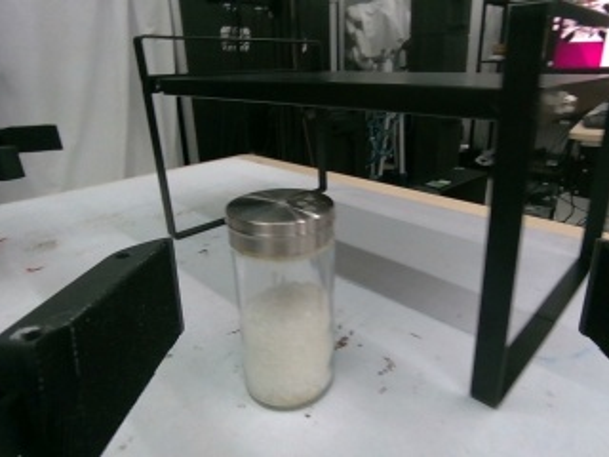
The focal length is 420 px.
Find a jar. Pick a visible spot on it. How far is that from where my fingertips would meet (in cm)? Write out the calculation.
Where the fingertips would meet: pixel (374, 251), depth ≈ 11.2 cm
Jar: pixel (284, 294), depth ≈ 17.9 cm
Ahead = object depth - fingertip depth = 17.9 - 11.2 = 6.7 cm
Right of the fingertips ≈ -3.4 cm
Down from the fingertips ≈ 2.2 cm
Distance = √(ahead² + right² + down²) = √(6.7² + (-3.4)² + 2.2²) = 7.8 cm
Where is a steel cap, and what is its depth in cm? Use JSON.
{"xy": [278, 212], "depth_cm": 17.6}
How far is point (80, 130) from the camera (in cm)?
163.2
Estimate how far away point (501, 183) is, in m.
0.167
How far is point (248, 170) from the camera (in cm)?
64.5
